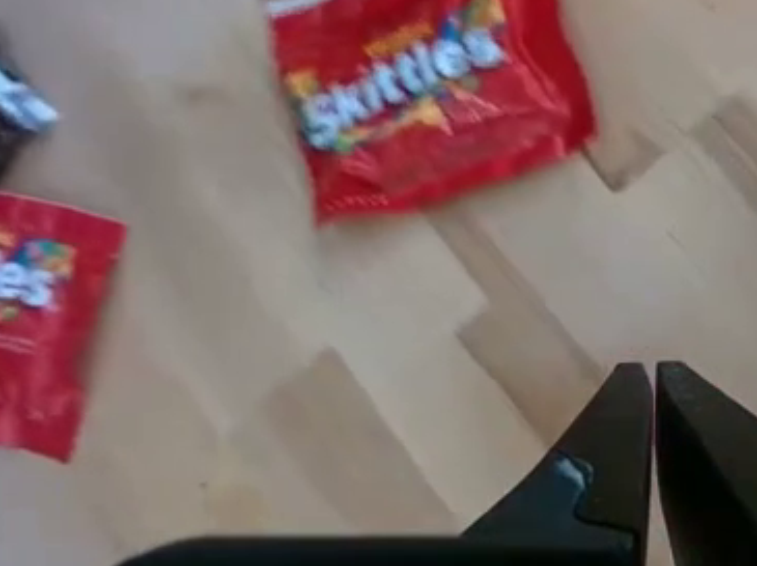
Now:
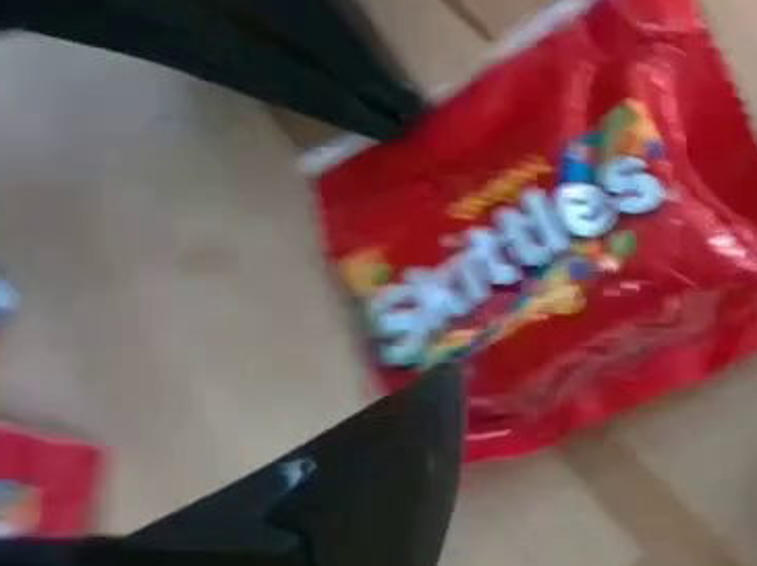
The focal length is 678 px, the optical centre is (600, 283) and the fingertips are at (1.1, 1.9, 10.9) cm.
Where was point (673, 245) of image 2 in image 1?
[504, 90]
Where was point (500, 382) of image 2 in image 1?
[384, 165]
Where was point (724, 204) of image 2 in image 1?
[538, 67]
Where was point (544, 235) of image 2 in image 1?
[423, 73]
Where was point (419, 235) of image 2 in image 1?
[341, 63]
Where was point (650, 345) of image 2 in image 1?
[482, 150]
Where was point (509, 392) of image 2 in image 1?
[389, 172]
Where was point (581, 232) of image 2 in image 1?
[446, 74]
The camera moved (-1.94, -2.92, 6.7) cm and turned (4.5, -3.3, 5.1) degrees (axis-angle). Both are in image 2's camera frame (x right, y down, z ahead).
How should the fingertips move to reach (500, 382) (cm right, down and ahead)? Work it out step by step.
Same point in image 1: (384, 165)
Lens distortion: small
Corrected for the turn = (384, 165) rotated by (-4.5, 3.3, -5.1) degrees = (421, 238)
Shift in y = 238 − 382 = -144 px
Pixels from centre = 238 − 283 = -45 px
Depth = (focal length × move down − pixels from centre × move ahead) / shift = (678 × (-2.92) − (-45) × 6.7) / (-144) = (-1979.76 − (-301.5)) / (-144) = -1678.26 / (-144) = 11.7 cm
Right of the camera = (x − centre x) × depth / focal length = (500 − 600) × 11.7 / 678 = -1.7 cm
Down from the camera = (y − centre y) × depth / focal length = (382 − 283) × 11.7 / 678 = 1.7 cm
From the fingertips = (right, down, depth) − fingertips = (-1.7, 1.7, 11.7) − (1.1, 1.9, 10.9) = (-2.8, -0.2, 0.8) cm
Would closing now pinch that exact spot? maybe
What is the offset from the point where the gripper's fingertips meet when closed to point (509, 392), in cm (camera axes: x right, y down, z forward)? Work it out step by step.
Same point in image 1: (389, 172)
Lens distortion: small
Corrected for the turn = (389, 172) rotated by (-4.5, 3.3, -5.1) degrees = (426, 244)
Shift in y = 244 − 392 = -148 px
Pixels from centre = 244 − 283 = -39 px
Depth = (focal length × move down − pixels from centre × move ahead) / shift = (678 × (-2.92) − (-39) × 6.7) / (-148) = (-1979.76 − (-261.3)) / (-148) = -1718.46 / (-148) = 11.6 cm
Right of the camera = (x − centre x) × depth / focal length = (509 − 600) × 11.6 / 678 = -1.6 cm
Down from the camera = (y − centre y) × depth / focal length = (392 − 283) × 11.6 / 678 = 1.9 cm
From the fingertips = (right, down, depth) − fingertips = (-1.6, 1.9, 11.6) − (1.1, 1.9, 10.9) = (-2.7, 0.0, 0.7) cm
Would closing now pinch that exact spot? maybe
